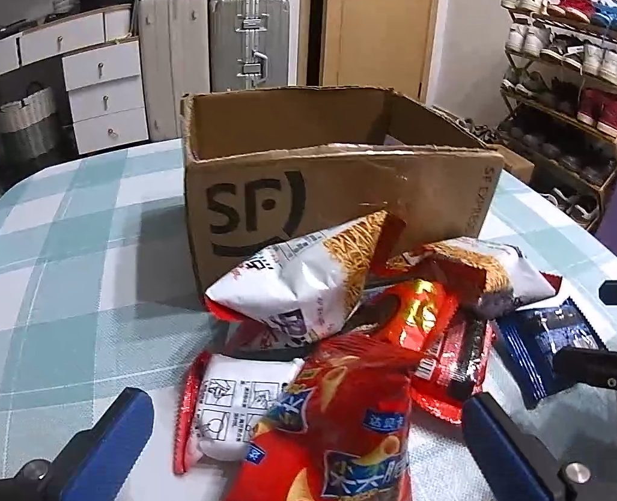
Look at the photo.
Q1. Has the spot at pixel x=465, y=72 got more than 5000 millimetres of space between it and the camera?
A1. no

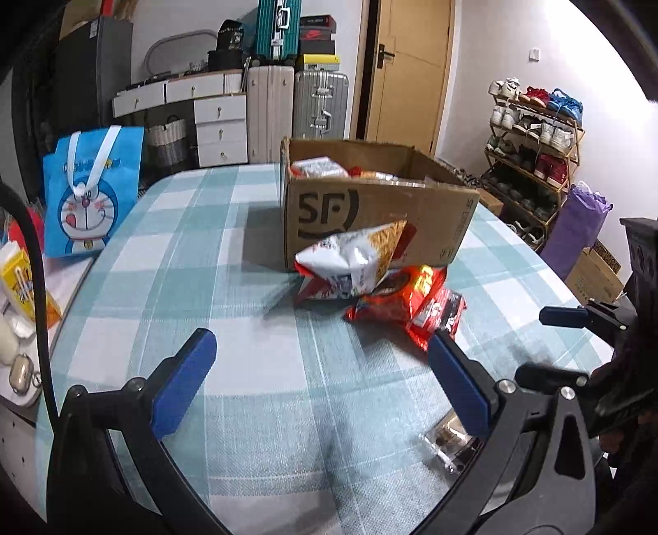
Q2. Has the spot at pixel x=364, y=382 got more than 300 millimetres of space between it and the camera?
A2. no

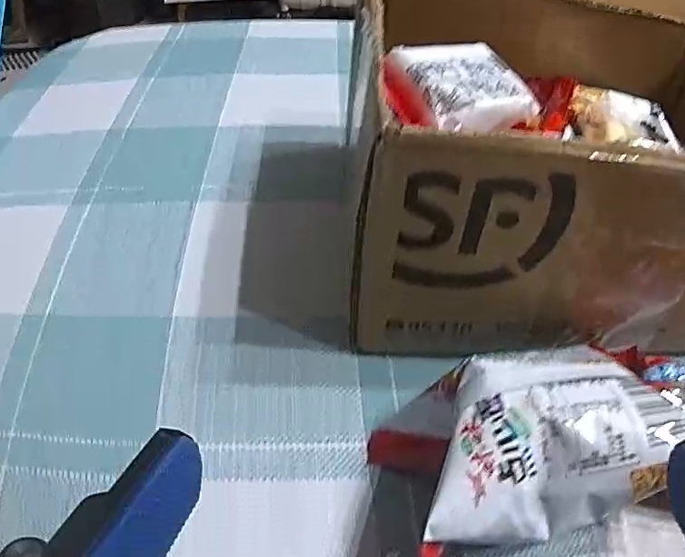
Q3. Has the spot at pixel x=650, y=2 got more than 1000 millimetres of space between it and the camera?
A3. yes

